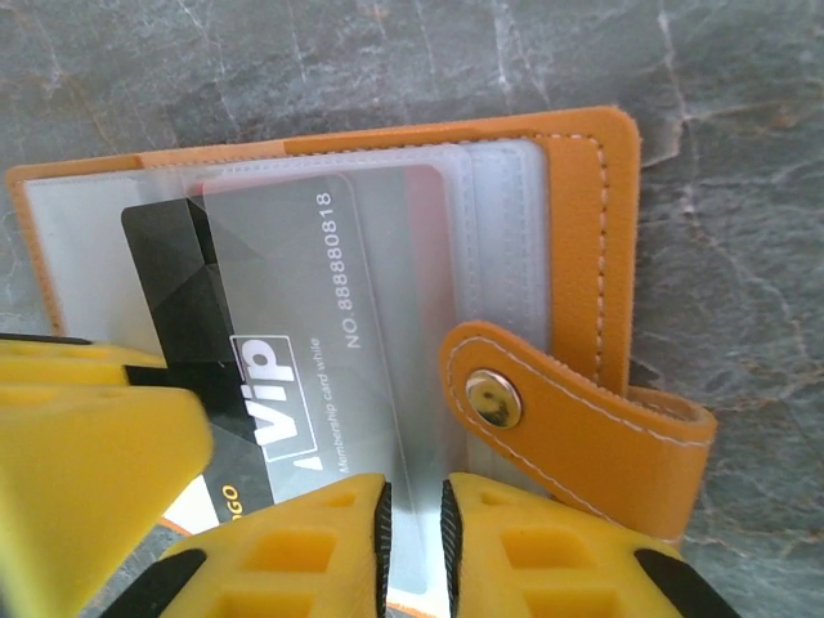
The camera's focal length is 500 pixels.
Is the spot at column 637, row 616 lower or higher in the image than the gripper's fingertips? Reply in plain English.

The spot at column 637, row 616 is lower in the image.

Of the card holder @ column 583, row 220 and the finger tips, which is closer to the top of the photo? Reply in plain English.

The card holder @ column 583, row 220 is nearer the top of the photo than the finger tips.

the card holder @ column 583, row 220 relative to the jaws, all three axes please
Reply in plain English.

To get to the card holder @ column 583, row 220: 2.3 centimetres to the right, 5.3 centimetres up and 0.1 centimetres back.

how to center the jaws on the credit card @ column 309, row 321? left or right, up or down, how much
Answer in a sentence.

Shift it 2.0 centimetres to the left and 3.0 centimetres up.

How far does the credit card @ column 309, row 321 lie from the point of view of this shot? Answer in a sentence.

That's 9.1 centimetres.

